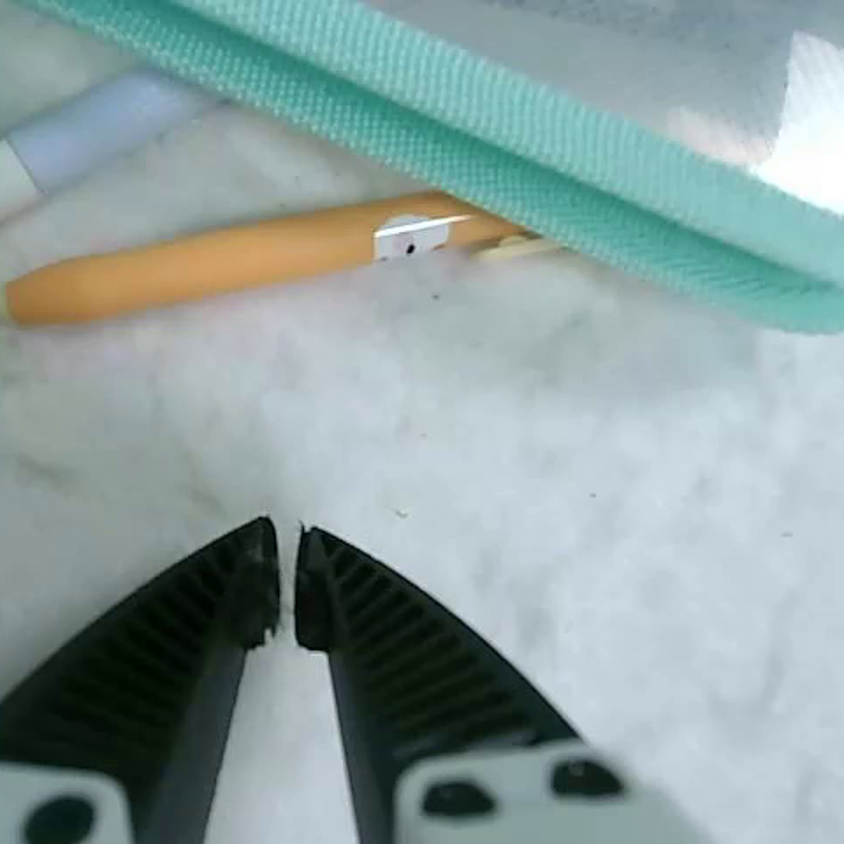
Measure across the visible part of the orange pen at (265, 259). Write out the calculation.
Actual size ≈ 1.1 cm
Edges: (259, 222), (270, 286)
Size in the image = sqrt((270 - 259)^2 + (286 - 222)^2) = 65 px
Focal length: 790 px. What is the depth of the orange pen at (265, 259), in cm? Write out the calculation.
Distance from the camera = focal length * actual size / size in the image = 790 * 1.1 / 65 = 13.4 cm
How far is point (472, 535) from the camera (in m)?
0.146
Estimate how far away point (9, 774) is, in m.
0.075
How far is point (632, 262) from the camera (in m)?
0.134
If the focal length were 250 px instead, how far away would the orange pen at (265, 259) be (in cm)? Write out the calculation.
Distance from the camera = focal length * actual size / size in the image = 250 * 1.1 / 65 = 4.2 cm
